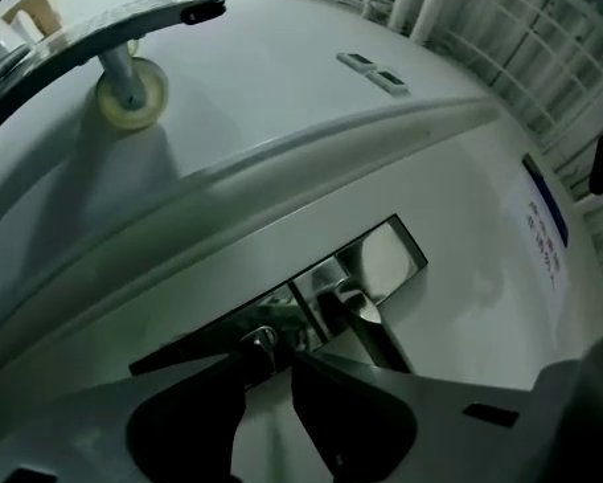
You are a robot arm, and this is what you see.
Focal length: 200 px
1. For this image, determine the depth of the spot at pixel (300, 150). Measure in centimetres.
25.9 cm
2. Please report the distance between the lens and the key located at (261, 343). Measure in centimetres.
14.8 cm
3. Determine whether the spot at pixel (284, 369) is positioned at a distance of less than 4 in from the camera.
no
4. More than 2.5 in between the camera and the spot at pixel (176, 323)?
yes
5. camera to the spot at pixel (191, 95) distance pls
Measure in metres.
0.315 m
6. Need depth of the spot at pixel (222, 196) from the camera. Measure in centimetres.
21.7 cm
